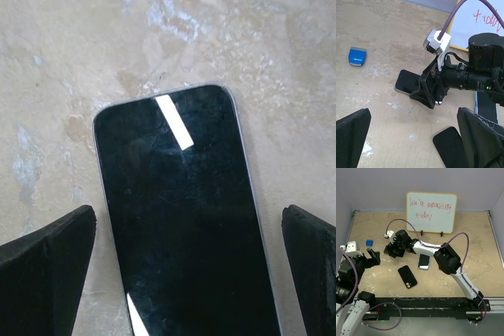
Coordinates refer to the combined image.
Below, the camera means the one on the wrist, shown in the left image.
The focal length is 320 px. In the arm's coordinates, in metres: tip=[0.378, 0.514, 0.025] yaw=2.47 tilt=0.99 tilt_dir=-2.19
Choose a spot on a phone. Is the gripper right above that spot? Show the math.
Phone: pixel (176, 166)
Spot straight below the gripper: (188, 210)
Error right in the image: about -0.005 m
Error up in the image: about 0.021 m
Image right, in the arm's axes = (cos(yaw), sin(yaw)) = (cos(2.47), sin(2.47)) = (-0.783, 0.622)
Image up, in the arm's axes = (-sin(yaw), cos(yaw)) = (-0.622, -0.783)
Move = error right * image right + error up * image up = -0.005 * (-0.783, 0.622) + 0.021 * (-0.622, -0.783) = (-0.009, -0.020) m
Goal = tip + move = (0.378, 0.514) + (-0.009, -0.020) = (0.369, 0.494) m
Distance to move = sqrt((-0.009)^2 + (-0.020)^2) = 0.022 m
Lined up (within 0.02 m)? 0.022 >= 0.02, so no
